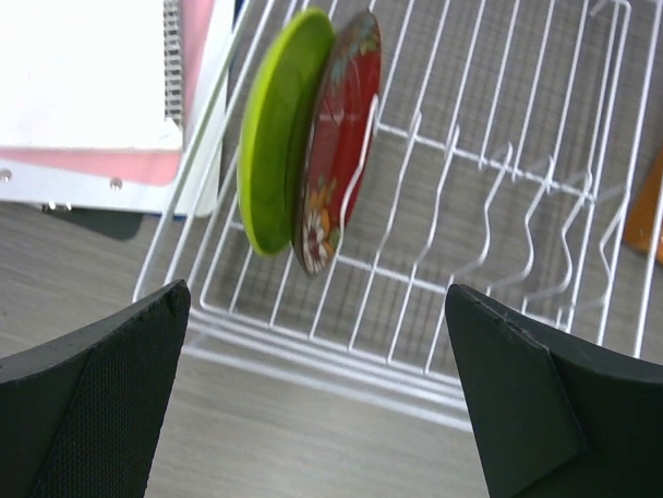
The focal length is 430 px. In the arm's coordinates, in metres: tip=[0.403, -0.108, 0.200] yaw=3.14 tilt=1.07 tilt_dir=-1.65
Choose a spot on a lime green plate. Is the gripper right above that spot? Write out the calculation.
Lime green plate: pixel (270, 130)
Spot straight below the gripper: (291, 312)
Offset right in the image: about -0.019 m
Offset up in the image: about 0.082 m
Image right, in the arm's axes = (cos(yaw), sin(yaw)) = (cos(3.14), sin(3.14)) = (-1.000, 0.002)
Image up, in the arm's axes = (-sin(yaw), cos(yaw)) = (-0.002, -1.000)
Move = offset right * image right + offset up * image up = -0.019 * (-1.000, 0.002) + 0.082 * (-0.002, -1.000) = (0.019, -0.082) m
Goal = tip + move = (0.403, -0.108) + (0.019, -0.082) = (0.422, -0.190) m
Distance to move = sqrt(0.019^2 + (-0.082)^2) = 0.084 m
Lined up (within 0.02 m)? 0.084 >= 0.02, so no
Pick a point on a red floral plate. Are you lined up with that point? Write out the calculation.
Red floral plate: pixel (341, 143)
Spot straight below the gripper: (291, 312)
Offset right in the image: about 0.025 m
Offset up in the image: about 0.102 m
Image right, in the arm's axes = (cos(yaw), sin(yaw)) = (cos(3.14), sin(3.14)) = (-1.000, 0.002)
Image up, in the arm's axes = (-sin(yaw), cos(yaw)) = (-0.002, -1.000)
Move = offset right * image right + offset up * image up = 0.025 * (-1.000, 0.002) + 0.102 * (-0.002, -1.000) = (-0.025, -0.102) m
Goal = tip + move = (0.403, -0.108) + (-0.025, -0.102) = (0.378, -0.210) m
Distance to move = sqrt((-0.025)^2 + (-0.102)^2) = 0.105 m
Lined up (within 0.02 m)? 0.105 >= 0.02, so no
